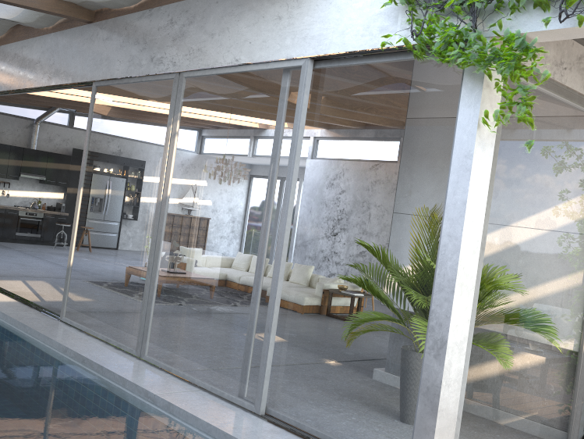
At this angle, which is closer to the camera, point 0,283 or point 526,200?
point 526,200

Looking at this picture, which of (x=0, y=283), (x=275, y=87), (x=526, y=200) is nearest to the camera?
(x=526, y=200)

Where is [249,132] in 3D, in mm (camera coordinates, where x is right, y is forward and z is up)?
(-343, 5707, 714)

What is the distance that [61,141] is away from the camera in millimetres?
18026

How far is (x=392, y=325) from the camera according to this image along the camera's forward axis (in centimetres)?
448

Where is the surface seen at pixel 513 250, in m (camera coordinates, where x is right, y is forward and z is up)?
(1.47, 4.52, -0.20)

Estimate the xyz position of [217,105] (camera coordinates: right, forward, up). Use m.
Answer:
(-0.65, 6.11, 1.00)

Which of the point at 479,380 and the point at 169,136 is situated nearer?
the point at 479,380

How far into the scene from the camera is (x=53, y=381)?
5719mm

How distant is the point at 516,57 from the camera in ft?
12.1

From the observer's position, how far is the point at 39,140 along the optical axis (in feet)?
58.0

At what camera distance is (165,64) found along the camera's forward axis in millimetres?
6811

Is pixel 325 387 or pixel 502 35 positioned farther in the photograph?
pixel 325 387

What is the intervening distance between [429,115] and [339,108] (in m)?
0.84

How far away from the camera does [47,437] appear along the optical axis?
14.6 ft

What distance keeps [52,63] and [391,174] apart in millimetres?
5895

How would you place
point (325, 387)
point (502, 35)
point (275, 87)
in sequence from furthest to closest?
point (275, 87) → point (325, 387) → point (502, 35)

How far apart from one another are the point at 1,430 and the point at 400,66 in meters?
3.49

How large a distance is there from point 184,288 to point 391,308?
232cm

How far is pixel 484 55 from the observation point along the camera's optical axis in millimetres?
4026

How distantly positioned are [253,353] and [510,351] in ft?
6.35

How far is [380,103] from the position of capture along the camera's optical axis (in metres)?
4.77

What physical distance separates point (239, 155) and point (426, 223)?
200cm
